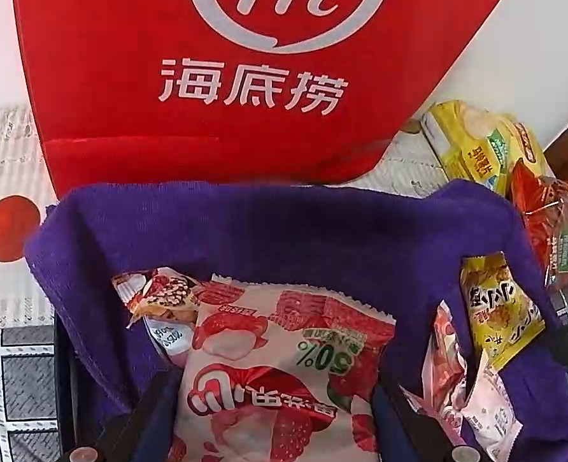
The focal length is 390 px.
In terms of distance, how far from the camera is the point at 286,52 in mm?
172

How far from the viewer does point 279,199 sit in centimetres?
22.6

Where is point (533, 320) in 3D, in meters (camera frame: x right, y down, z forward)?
(0.184, 0.060, 0.238)

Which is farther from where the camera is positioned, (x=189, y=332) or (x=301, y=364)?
(x=189, y=332)

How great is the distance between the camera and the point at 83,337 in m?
0.154

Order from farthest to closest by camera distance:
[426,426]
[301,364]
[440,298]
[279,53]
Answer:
1. [440,298]
2. [279,53]
3. [301,364]
4. [426,426]

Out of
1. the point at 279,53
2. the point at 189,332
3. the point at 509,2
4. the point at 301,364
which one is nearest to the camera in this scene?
the point at 301,364

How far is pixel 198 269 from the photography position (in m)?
0.214

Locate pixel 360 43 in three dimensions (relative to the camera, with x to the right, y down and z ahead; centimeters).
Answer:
(3.8, -9.3, 17.4)

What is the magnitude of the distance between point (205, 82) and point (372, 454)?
171 millimetres

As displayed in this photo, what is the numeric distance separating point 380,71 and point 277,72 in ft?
0.183

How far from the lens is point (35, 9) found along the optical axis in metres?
0.116

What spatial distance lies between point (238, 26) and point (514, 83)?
405 mm

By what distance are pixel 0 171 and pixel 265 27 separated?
0.659 feet

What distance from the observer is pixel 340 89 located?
20.0 cm

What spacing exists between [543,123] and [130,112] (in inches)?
22.69

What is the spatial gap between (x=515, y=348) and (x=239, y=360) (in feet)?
0.765

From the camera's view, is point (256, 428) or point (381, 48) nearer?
point (256, 428)

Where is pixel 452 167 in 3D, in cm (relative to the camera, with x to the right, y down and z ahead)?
(16.1, -6.4, 34.8)

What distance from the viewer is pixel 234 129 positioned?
21.1cm

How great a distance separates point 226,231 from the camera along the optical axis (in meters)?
0.218

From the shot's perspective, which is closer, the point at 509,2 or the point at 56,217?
the point at 56,217

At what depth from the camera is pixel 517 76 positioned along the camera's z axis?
0.391m
